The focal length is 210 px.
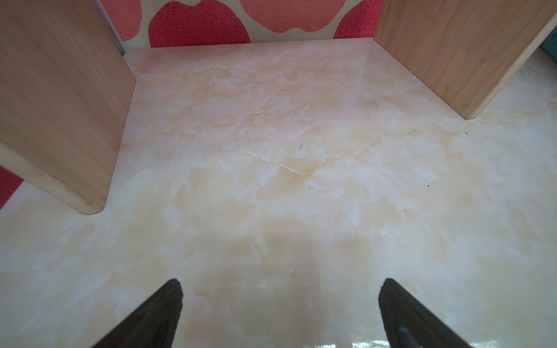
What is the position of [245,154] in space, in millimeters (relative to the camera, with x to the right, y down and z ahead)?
(-33, -19, 211)

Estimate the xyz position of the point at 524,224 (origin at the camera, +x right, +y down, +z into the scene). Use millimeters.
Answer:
(192, 37, 160)

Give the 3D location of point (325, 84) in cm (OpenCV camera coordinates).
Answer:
(6.3, -11.1, 27.3)

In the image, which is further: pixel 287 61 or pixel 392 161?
pixel 287 61

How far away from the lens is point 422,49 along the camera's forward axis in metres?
0.258

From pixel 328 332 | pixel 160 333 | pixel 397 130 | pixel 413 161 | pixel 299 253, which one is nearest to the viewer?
pixel 160 333

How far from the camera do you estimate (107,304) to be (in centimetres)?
14.3

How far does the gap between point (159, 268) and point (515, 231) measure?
0.883ft

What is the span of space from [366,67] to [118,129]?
12.61 inches

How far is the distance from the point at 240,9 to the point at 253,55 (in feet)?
0.301

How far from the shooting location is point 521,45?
0.170m

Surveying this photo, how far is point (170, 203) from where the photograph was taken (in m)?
0.183

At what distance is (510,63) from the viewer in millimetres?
179

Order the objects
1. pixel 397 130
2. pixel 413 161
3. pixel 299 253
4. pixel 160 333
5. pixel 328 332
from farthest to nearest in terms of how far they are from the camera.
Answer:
pixel 397 130 > pixel 413 161 > pixel 299 253 > pixel 328 332 > pixel 160 333

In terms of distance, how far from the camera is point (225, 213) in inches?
6.92

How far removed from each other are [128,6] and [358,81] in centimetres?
38.5

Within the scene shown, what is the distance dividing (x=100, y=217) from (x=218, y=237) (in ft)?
0.345

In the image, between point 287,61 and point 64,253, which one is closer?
point 64,253

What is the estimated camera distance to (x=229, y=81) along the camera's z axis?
0.943 feet

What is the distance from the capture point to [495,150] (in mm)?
201

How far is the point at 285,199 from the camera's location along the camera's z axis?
7.12 inches

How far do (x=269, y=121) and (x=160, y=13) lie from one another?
0.292 metres

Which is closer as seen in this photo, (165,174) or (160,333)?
(160,333)
